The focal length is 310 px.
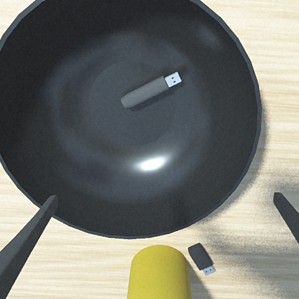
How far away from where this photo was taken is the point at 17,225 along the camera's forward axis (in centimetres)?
34.3

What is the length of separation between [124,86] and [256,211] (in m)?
0.192

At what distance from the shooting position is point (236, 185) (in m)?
0.237

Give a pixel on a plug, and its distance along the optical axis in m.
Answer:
[149, 90], 0.261 m

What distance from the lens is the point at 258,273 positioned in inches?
14.19

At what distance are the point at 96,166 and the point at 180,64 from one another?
12.1 centimetres

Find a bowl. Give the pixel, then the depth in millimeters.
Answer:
(110, 144), 296 millimeters

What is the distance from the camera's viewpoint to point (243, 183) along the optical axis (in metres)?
0.314

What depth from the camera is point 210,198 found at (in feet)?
0.836

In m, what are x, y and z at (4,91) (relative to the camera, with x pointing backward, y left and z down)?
(-0.231, 0.105, -0.042)

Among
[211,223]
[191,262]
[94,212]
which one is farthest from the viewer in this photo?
[191,262]

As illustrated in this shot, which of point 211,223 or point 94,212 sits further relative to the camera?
point 211,223

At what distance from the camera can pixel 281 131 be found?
0.290 m

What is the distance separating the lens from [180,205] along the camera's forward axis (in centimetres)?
27.1

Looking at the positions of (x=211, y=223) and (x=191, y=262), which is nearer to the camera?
(x=211, y=223)

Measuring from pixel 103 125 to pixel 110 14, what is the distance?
0.322ft

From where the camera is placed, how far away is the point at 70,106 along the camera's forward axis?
0.280 metres

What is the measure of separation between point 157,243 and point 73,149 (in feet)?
0.474

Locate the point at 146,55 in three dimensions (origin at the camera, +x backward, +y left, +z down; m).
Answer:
(-0.262, 0.002, -0.079)
